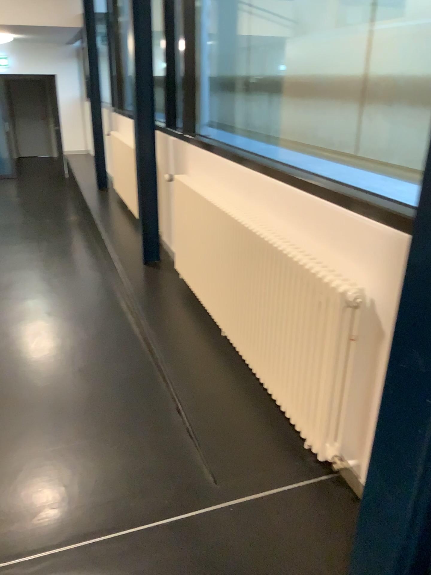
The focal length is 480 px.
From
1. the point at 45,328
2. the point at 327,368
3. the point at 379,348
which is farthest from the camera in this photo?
the point at 45,328

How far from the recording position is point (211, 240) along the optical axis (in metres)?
2.88

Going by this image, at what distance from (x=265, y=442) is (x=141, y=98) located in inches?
112

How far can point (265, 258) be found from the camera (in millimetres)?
2186

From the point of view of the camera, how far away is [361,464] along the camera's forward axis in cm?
187

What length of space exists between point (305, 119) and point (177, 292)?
1.68 metres

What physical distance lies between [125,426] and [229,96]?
225cm

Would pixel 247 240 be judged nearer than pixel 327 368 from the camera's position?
No

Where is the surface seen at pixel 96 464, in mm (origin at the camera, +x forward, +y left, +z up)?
(2016, 500, -777)

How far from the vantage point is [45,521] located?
1.73 m

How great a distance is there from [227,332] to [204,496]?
1.09 metres

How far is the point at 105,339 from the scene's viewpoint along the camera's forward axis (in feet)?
10.5

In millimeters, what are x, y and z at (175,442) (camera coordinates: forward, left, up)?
(2139, 177, -723)

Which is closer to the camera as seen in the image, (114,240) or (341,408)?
(341,408)

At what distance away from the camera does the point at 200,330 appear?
10.1 feet

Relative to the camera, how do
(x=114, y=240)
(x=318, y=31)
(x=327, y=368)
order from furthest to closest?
(x=114, y=240), (x=318, y=31), (x=327, y=368)

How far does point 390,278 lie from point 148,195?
2.78 meters

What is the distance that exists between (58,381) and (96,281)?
1.71 meters

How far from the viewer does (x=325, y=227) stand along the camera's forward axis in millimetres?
1879

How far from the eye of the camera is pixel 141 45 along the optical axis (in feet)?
11.9

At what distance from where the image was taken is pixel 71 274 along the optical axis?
176 inches

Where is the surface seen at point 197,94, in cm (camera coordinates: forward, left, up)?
(390, 14, 153)
